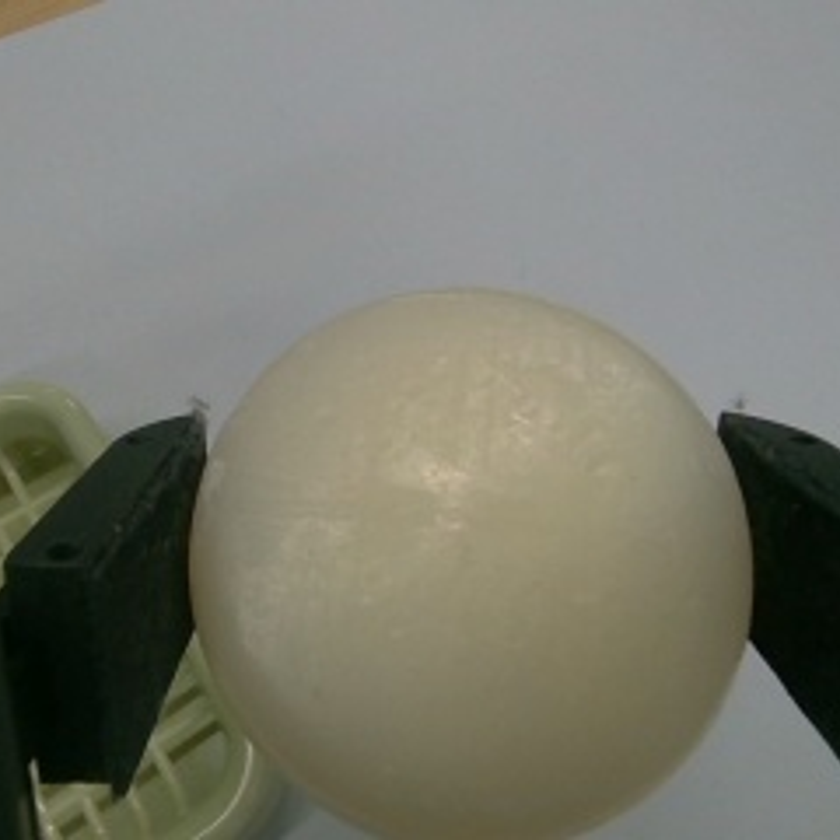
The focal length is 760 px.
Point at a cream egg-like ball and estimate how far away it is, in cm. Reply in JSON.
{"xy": [474, 533], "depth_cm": 7.6}
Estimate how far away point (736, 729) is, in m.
0.190
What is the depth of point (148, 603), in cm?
7.7
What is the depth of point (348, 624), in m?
0.075
